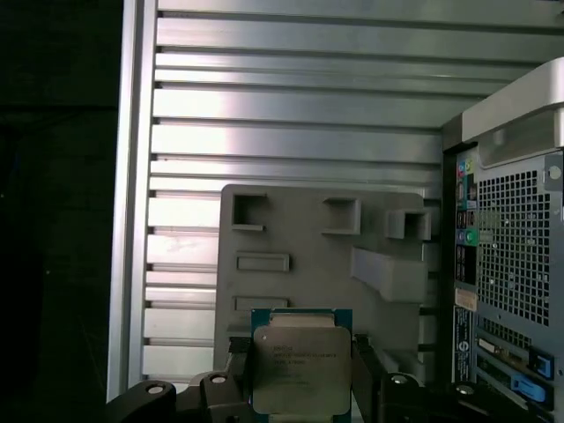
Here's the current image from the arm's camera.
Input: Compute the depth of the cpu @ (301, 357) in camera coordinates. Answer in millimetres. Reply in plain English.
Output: The cpu @ (301, 357) lies at roughly 151 millimetres from the camera.
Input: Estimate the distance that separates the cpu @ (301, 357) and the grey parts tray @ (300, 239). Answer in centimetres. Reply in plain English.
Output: As the crow flies, the cpu @ (301, 357) to the grey parts tray @ (300, 239) is 22.6 centimetres.
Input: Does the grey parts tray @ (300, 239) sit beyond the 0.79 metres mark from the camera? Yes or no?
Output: no
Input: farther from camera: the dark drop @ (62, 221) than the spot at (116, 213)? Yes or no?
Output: yes
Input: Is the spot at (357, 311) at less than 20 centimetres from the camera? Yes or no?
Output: no
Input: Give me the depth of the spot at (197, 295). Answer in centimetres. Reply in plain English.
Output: Seen from the camera, the spot at (197, 295) lies at a depth of 37.7 centimetres.
